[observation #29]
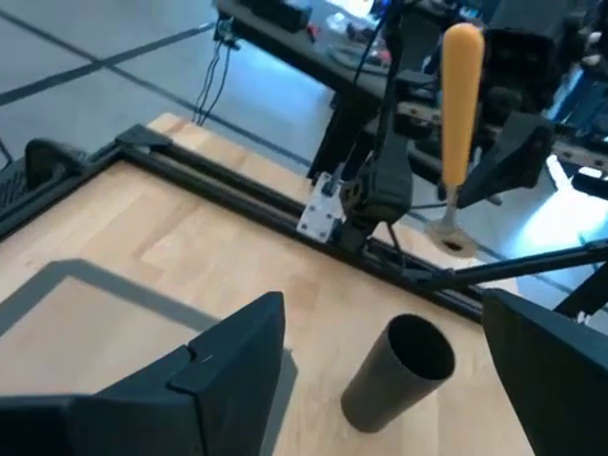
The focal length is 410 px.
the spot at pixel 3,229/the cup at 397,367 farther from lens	the spot at pixel 3,229
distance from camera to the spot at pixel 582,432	65mm
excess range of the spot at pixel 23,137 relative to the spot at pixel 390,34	1291mm
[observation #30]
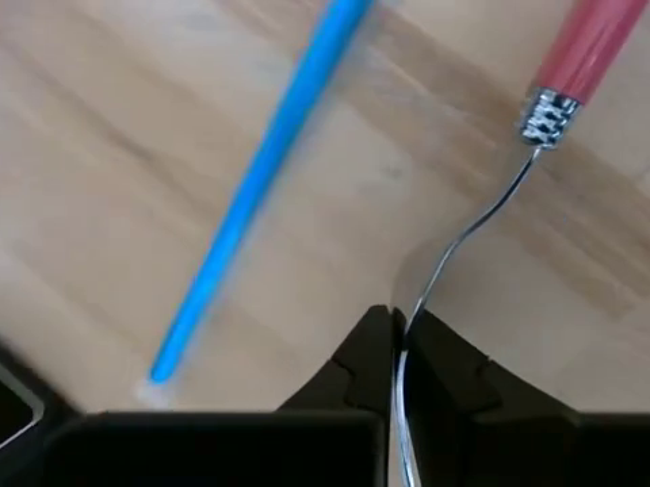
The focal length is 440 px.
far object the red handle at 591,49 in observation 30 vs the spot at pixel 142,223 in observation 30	the spot at pixel 142,223 in observation 30
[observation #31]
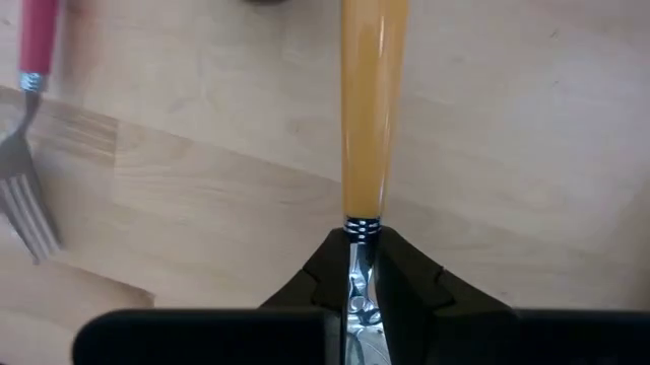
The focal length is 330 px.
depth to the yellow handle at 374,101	84mm
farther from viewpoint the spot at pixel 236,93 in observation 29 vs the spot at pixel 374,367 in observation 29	the spot at pixel 236,93 in observation 29
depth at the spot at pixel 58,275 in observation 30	165mm
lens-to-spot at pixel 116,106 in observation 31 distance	166mm
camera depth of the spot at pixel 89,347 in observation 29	416mm
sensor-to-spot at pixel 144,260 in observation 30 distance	148mm
